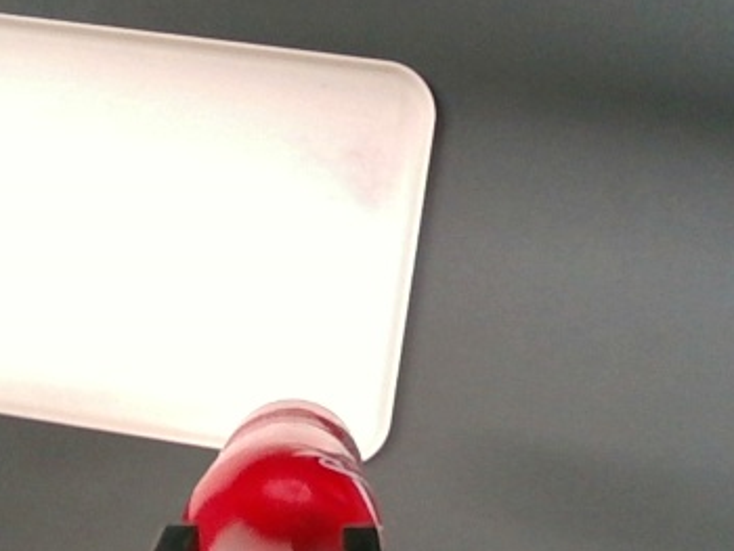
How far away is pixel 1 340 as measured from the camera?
53.6cm

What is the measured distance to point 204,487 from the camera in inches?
7.48

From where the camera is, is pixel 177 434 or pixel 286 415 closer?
pixel 286 415

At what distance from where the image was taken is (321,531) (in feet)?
0.56

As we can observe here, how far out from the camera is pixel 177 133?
20.80 inches

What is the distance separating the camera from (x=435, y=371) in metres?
0.54

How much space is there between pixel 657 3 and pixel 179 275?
1.161 feet

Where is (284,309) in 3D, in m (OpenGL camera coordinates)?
(-0.055, -0.022, -0.534)

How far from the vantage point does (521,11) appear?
52.7cm

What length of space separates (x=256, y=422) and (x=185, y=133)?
33.3 cm

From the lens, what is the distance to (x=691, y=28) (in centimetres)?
52.8

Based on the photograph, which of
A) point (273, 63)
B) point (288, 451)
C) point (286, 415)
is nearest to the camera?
point (288, 451)

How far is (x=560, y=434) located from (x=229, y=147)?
0.949 feet

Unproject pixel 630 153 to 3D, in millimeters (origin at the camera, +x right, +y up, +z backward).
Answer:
(168, 78, -532)

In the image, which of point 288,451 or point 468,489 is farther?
point 468,489

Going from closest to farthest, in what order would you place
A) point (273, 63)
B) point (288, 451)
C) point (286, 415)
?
point (288, 451)
point (286, 415)
point (273, 63)

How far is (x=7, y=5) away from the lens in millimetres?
525

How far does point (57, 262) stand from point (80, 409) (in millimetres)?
101

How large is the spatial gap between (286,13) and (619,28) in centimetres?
21.3

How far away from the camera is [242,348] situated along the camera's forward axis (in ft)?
1.76

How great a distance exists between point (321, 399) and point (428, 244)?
0.12 meters

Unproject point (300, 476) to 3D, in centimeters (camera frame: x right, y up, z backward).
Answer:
(-1.5, -4.6, -18.2)
